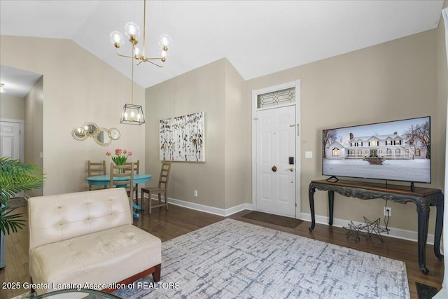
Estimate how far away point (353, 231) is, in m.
3.169
